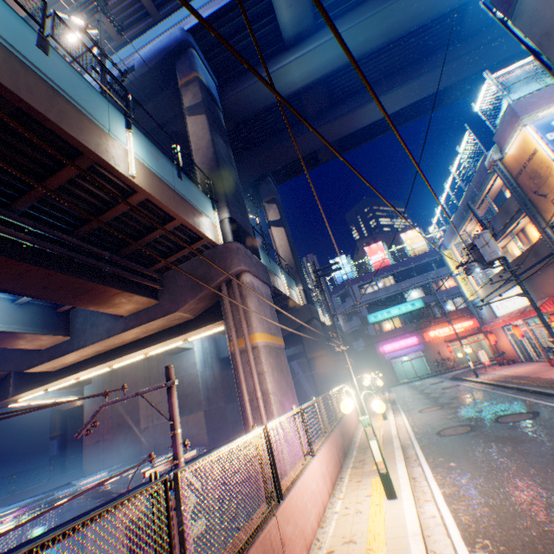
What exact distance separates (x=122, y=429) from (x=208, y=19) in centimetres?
3120

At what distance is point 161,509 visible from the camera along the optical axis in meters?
2.56

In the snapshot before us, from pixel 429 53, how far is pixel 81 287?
104 feet

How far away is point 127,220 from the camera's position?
977 centimetres

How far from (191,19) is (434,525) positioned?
27.1 meters

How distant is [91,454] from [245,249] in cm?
2408

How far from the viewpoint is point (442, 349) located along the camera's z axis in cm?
3650

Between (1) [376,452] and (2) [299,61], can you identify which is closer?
(1) [376,452]

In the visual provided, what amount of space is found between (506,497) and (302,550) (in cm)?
412

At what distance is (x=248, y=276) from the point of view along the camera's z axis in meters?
12.3

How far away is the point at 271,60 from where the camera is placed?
21109mm

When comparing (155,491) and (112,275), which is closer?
(155,491)

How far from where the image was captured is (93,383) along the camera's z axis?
2556cm

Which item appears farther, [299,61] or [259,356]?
[299,61]

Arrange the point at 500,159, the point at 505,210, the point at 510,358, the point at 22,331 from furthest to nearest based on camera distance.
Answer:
the point at 510,358 > the point at 505,210 > the point at 500,159 > the point at 22,331

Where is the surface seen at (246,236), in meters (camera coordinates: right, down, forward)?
(-1.56, -2.05, 14.10)

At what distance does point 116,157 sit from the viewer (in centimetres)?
778

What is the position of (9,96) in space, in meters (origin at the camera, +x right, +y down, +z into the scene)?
(-5.33, -3.59, 5.51)

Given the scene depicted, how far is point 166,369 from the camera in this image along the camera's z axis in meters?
6.41

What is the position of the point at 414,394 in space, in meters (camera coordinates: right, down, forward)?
(11.52, 9.84, 23.25)

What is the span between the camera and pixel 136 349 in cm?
1405

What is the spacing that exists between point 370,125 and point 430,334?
2732 cm

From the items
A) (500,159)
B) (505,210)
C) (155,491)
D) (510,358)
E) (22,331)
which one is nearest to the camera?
(155,491)
